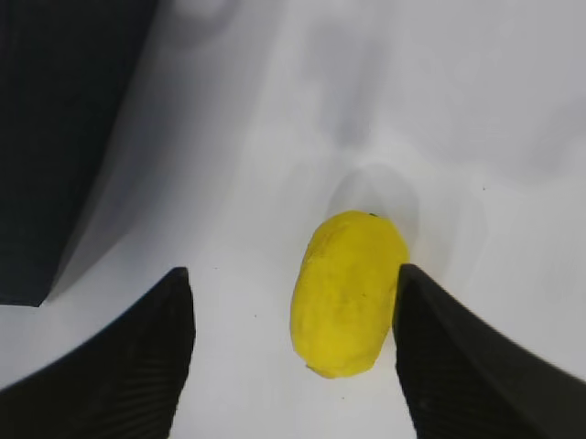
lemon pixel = column 348, row 293
